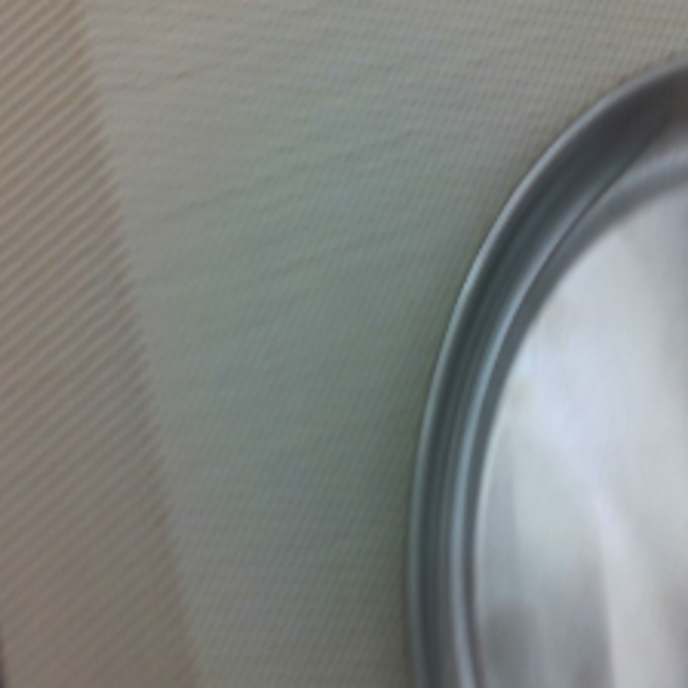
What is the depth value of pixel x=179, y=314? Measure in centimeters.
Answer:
17.1 centimeters
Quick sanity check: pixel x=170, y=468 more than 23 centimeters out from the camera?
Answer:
no
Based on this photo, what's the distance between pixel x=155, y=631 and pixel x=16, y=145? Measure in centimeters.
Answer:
7.9 centimeters
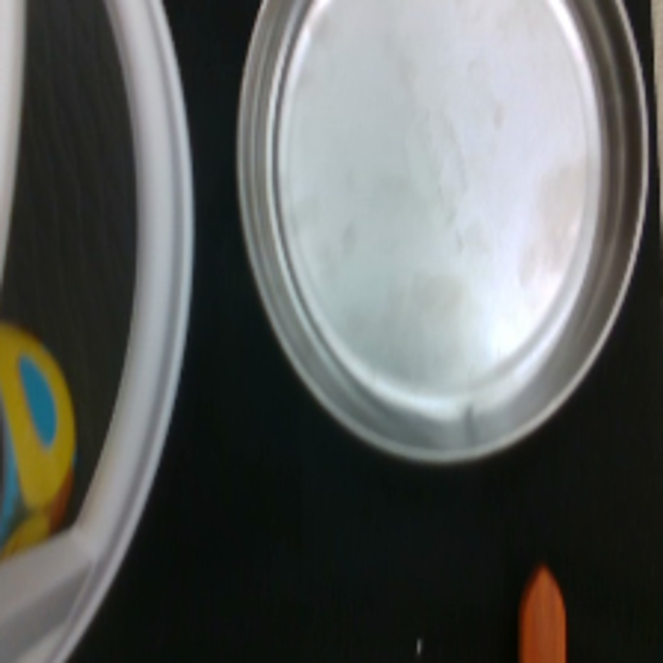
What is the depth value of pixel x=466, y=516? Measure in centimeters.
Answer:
30.2 centimeters
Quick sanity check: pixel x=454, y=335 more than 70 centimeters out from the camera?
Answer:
no
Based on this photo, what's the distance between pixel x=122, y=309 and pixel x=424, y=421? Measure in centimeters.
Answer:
12.6 centimeters
